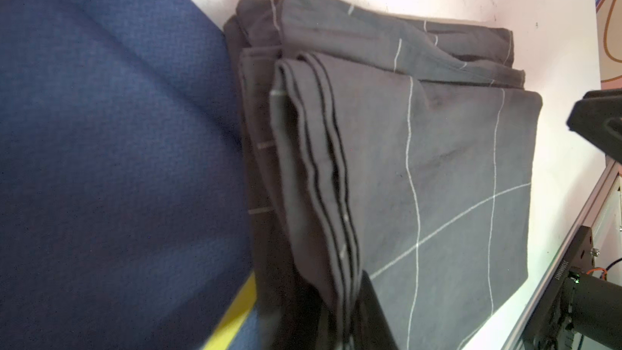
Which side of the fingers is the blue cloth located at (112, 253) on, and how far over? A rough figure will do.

Maybe 0.07 m to the left.

